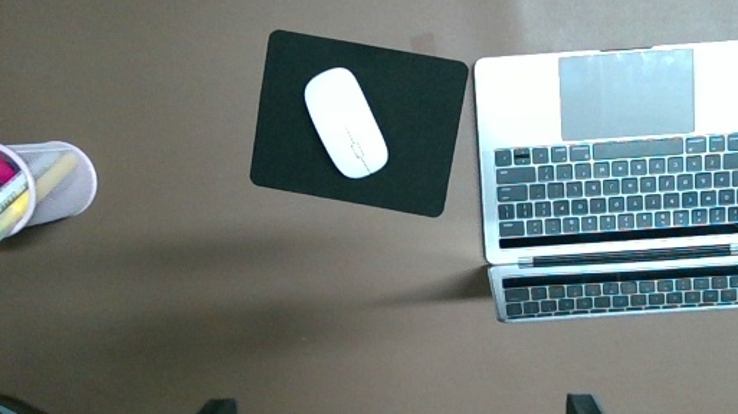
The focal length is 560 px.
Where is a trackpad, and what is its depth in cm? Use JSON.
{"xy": [619, 92], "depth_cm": 55.5}
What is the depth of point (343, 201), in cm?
58.1
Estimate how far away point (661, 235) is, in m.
0.57
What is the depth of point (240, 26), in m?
0.56
